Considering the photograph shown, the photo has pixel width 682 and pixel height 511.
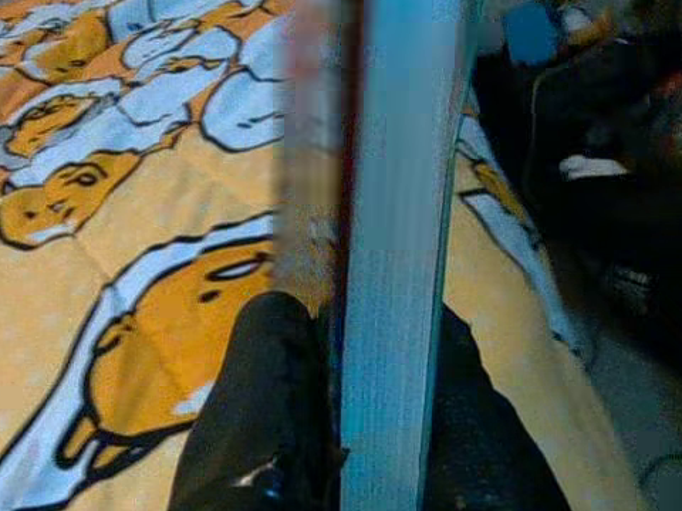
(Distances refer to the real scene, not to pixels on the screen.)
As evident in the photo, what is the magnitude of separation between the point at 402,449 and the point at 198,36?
28.68 inches

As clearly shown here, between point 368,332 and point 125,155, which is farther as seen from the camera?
point 125,155

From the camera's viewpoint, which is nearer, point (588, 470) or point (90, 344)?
point (588, 470)

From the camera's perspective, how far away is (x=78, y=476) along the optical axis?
0.275 m

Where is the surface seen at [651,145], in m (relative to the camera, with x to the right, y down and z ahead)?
(0.488, -0.174, 0.962)

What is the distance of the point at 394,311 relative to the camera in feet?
0.211

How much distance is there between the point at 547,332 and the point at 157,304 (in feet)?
0.762

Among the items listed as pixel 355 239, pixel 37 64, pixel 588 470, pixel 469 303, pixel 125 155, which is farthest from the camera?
pixel 37 64

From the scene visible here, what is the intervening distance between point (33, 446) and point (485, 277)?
268mm

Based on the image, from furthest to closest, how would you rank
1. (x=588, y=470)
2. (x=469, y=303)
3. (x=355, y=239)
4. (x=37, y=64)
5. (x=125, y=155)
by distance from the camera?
(x=37, y=64)
(x=125, y=155)
(x=469, y=303)
(x=588, y=470)
(x=355, y=239)

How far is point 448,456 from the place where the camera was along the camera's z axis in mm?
63

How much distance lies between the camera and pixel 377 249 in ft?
0.210

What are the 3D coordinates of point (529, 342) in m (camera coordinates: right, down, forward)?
(0.102, 0.048, 0.324)

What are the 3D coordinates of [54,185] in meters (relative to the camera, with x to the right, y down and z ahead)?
(-0.254, -0.062, 0.495)

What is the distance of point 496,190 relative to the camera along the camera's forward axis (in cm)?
44.7

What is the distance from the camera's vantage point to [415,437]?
6.5cm

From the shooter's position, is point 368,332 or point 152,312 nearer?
point 368,332

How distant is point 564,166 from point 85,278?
2.820ft

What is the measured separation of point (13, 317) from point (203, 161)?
0.181 metres

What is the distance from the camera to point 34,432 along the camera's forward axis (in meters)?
0.298

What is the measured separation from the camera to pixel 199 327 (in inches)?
12.64

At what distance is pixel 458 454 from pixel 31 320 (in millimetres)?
370

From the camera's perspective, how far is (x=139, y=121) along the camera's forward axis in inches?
21.67
